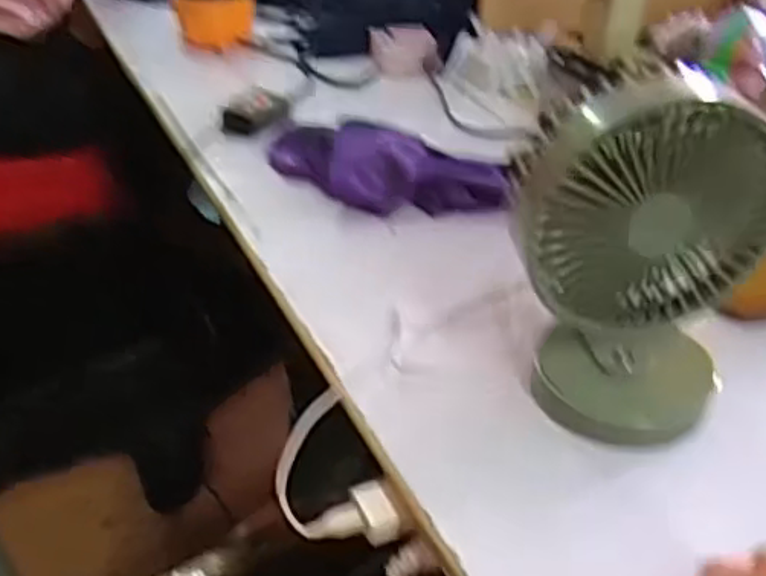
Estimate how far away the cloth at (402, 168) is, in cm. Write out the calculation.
Edge pixels: (281, 132), (504, 207)
Actual span ~ 23.0 cm
Span in the image = sqrt((504 - 281)**2 + (207 - 132)**2) = 235 px
Focal length ~ 860 px
Depth = focal length * actual span / span in the image = 860 * 23.0 / 235 = 84.2 cm
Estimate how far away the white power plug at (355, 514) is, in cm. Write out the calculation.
Edge pixels: (305, 526), (404, 526)
Actual span ~ 6.5 cm
Span in the image = 404 - 305 = 99 px
Depth = focal length * actual span / span in the image = 860 * 6.5 / 99 = 56.5 cm
